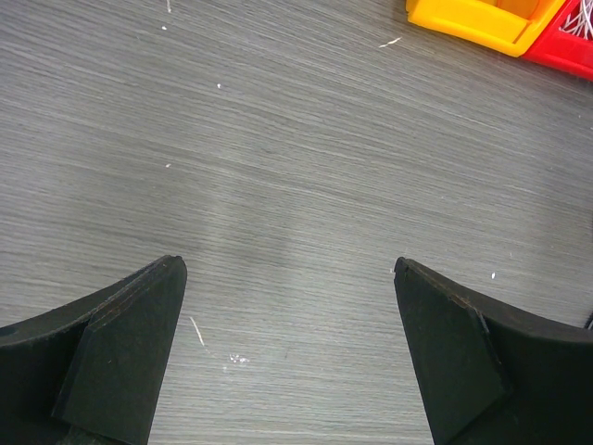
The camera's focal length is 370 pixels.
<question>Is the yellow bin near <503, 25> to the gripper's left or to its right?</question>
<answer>That's right.</answer>
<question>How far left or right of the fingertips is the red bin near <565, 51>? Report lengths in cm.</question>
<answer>Best guess: 25.0 cm right.</answer>
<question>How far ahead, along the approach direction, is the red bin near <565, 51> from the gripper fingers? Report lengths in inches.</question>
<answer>9.7 in from the fingertips.</answer>
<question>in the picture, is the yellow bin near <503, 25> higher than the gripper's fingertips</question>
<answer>Yes.</answer>
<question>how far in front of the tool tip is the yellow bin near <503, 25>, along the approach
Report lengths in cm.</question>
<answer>Around 24.3 cm forward.</answer>
